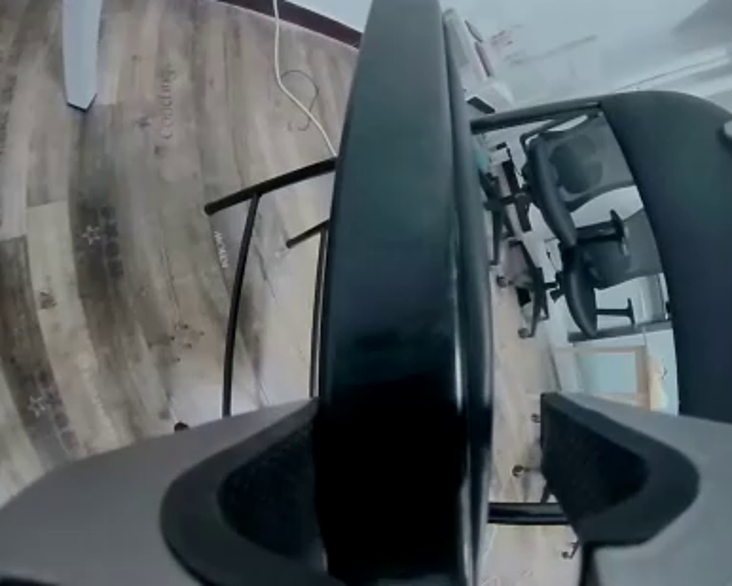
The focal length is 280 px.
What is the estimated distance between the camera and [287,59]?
0.798 metres

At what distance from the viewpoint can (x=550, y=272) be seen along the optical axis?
188.1cm

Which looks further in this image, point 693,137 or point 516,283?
point 516,283

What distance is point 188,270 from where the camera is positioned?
0.607m

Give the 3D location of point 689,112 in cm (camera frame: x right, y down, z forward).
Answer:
(35.2, -20.3, 14.9)

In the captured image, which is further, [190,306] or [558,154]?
[558,154]

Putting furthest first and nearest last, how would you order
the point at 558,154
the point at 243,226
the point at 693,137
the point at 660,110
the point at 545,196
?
the point at 558,154, the point at 545,196, the point at 243,226, the point at 660,110, the point at 693,137

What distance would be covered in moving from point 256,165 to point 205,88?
0.263 meters

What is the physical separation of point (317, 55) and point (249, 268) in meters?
0.832

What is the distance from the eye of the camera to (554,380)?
78.30 inches

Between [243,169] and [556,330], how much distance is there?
8.017 feet

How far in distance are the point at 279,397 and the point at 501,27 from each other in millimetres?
1738

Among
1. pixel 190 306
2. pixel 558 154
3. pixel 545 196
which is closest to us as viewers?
pixel 190 306

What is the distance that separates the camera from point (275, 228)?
2.459ft

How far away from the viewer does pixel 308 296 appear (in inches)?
30.94

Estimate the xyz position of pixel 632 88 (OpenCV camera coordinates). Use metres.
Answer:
(1.523, -1.234, 0.951)

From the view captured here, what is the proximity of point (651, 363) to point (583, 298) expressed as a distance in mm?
587

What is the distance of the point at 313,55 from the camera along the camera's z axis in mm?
868

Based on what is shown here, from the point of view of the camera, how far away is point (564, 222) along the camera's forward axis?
1.004 meters

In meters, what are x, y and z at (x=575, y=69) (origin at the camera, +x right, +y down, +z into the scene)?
(0.755, -0.866, 0.694)

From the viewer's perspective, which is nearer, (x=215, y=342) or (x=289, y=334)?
(x=215, y=342)

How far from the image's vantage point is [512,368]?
150.8cm

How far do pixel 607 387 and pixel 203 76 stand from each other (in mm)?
3287
